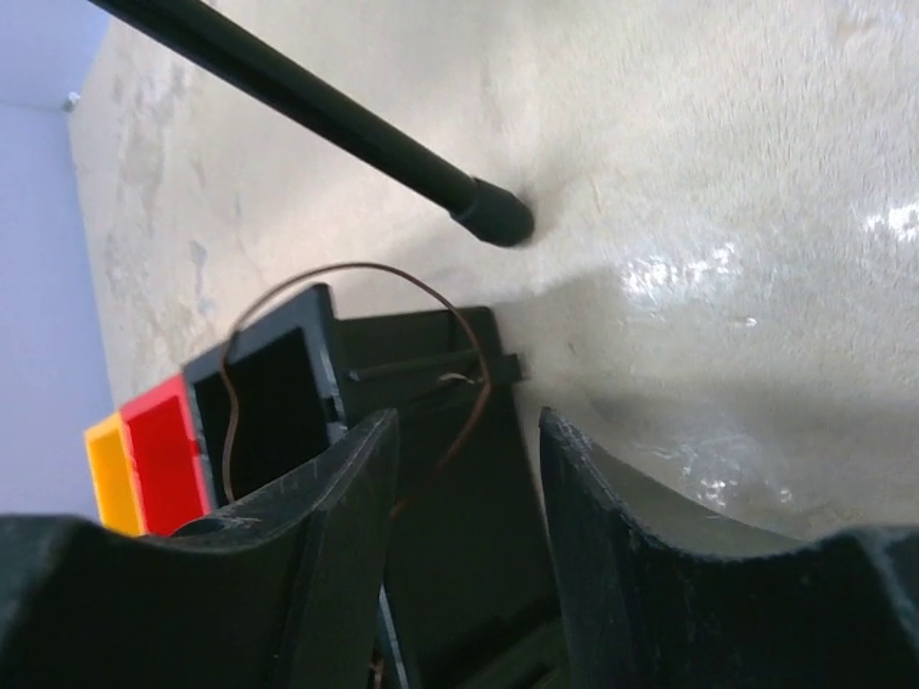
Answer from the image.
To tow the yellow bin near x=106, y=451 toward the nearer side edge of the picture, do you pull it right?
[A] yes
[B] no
[B]
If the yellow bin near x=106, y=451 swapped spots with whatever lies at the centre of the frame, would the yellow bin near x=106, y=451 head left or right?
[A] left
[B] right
[B]
